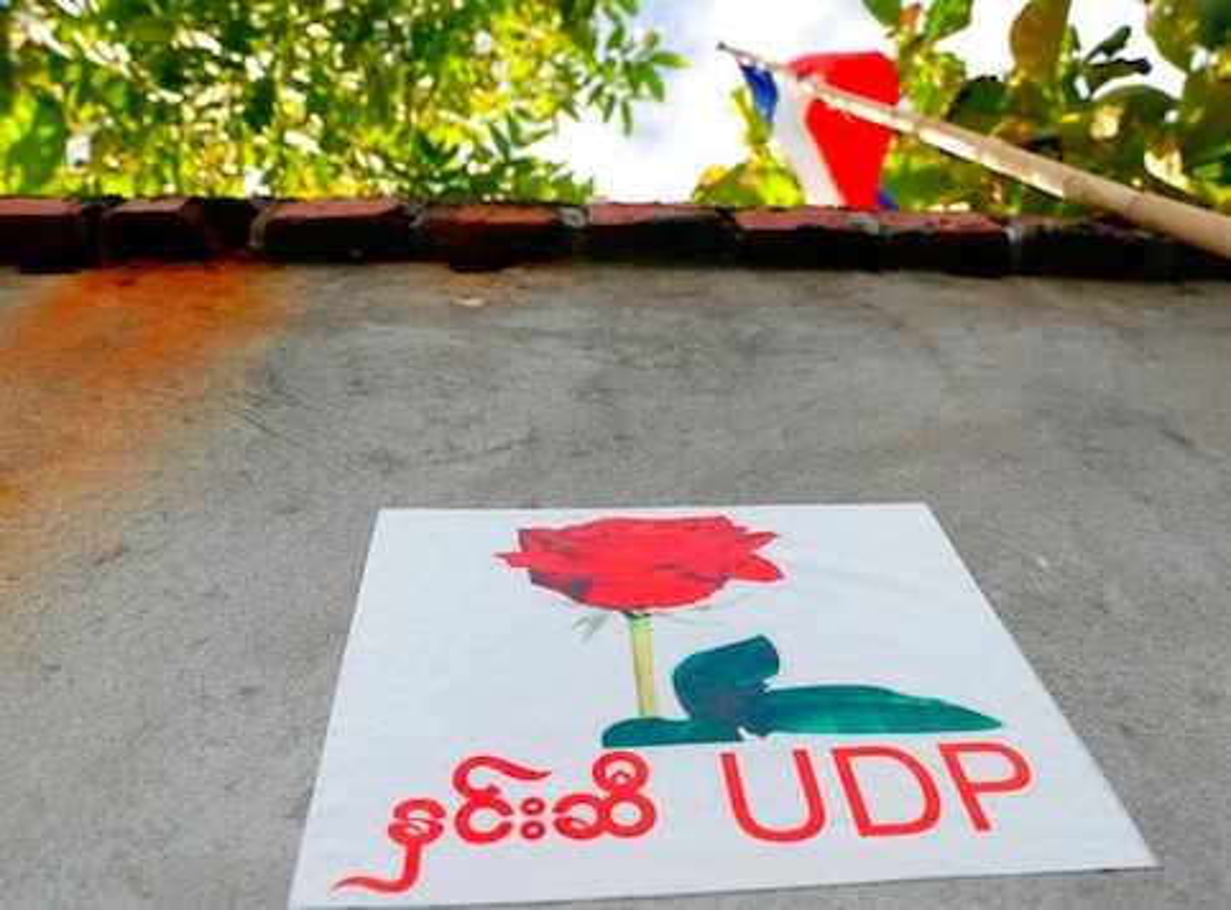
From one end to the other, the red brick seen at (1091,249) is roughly 21.0 centimeters.
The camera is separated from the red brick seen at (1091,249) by 260.2 centimeters.
